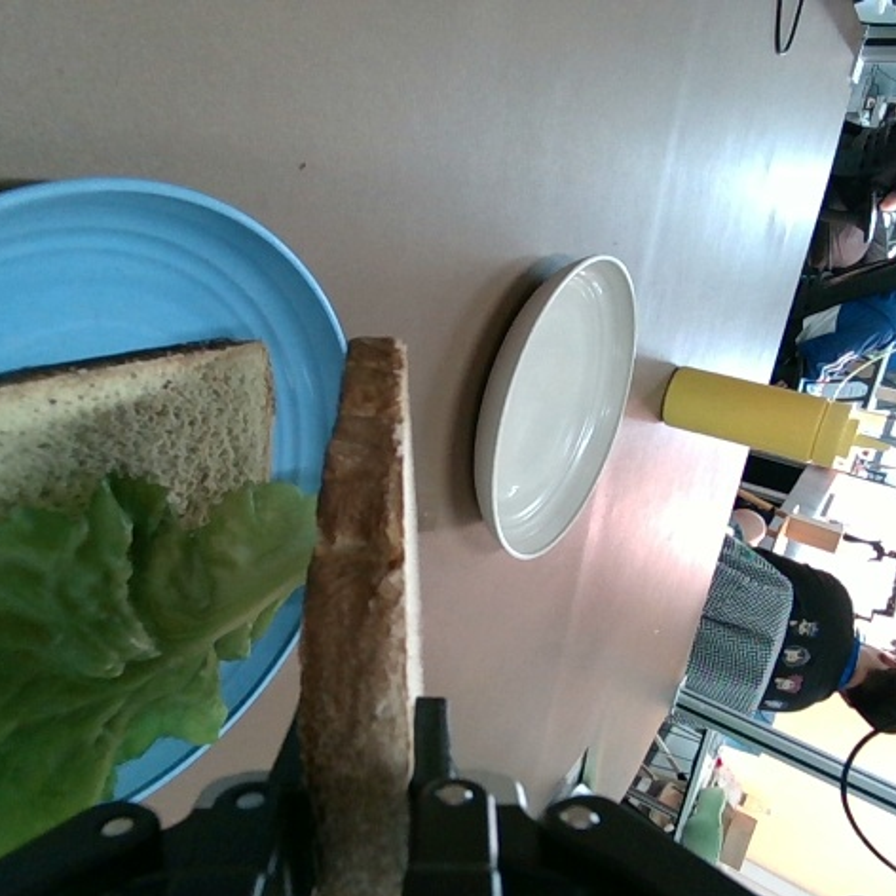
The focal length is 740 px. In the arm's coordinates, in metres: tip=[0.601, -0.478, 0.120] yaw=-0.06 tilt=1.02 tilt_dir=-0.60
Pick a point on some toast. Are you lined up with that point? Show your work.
Toast: at (179, 416)
Where the gripper would land if it went straight down: (126, 590)
Error right in the picture ~ 0.045 m
Error up in the picture ~ 0.029 m
Picture right, in the arm's axes = (cos(yaw), sin(yaw)) = (cos(-0.06), sin(-0.06)) = (0.998, -0.060)
Picture up, in the arm's axes = (-sin(yaw), cos(yaw)) = (0.060, 0.998)
Move = error right * picture right + error up * picture up = 0.045 * (0.998, -0.060) + 0.029 * (0.060, 0.998) = (0.047, 0.026) m
New position = tip + move = (0.601, -0.478) + (0.047, 0.026) = (0.648, -0.452) m
Distance to move = sqrt(0.047**2 + 0.026**2) = 0.054 m
Lined up (within 0.02 m)? 0.054 >= 0.02, so no
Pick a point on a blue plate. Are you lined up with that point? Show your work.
Blue plate: at (44, 274)
Where the gripper would land if it went straight down: (126, 590)
Error right in the picture ~ 0.016 m (measured in the arm's xy plane; from this camera angle, the point appears left of the landing spot)
Error up in the picture ~ 0.083 m
Picture right, in the arm's axes = (cos(yaw), sin(yaw)) = (cos(-0.06), sin(-0.06)) = (0.998, -0.060)
Picture up, in the arm's axes = (-sin(yaw), cos(yaw)) = (0.060, 0.998)
Move = error right * picture right + error up * picture up = 0.016 * (0.998, -0.060) + 0.083 * (0.060, 0.998) = (0.021, 0.082) m
New position = tip + move = (0.601, -0.478) + (0.021, 0.082) = (0.622, -0.396) m
Distance to move = sqrt(0.021**2 + 0.082**2) = 0.085 m
Lined up (within 0.02 m)? 0.085 >= 0.02, so no
